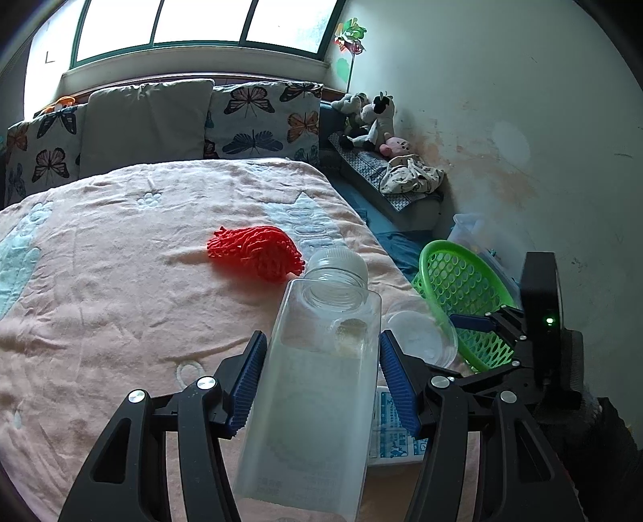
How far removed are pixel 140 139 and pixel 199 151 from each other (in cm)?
27.4

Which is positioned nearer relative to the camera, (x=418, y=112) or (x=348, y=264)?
(x=348, y=264)

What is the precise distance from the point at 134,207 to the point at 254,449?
1.177 ft

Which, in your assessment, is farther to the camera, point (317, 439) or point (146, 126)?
point (146, 126)

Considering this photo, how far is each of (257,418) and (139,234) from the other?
0.283 metres

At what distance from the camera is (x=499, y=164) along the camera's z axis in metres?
0.740

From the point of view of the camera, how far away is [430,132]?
0.985 meters

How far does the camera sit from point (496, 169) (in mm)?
759

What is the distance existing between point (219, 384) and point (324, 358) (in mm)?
47

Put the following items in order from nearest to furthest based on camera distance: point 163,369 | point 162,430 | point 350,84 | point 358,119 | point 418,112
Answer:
point 162,430 < point 163,369 < point 418,112 < point 358,119 < point 350,84

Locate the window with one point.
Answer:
(193, 24)

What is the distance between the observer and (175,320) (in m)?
0.197

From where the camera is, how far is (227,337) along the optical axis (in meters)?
0.205

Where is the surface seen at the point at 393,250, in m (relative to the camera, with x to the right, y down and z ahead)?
(0.273, -0.084, 0.896)

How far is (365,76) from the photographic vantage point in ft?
3.824

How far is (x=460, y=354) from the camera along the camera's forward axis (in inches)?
10.14

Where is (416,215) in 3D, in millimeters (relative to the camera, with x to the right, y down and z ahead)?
(409, -247, 982)

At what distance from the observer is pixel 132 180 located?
0.316 metres
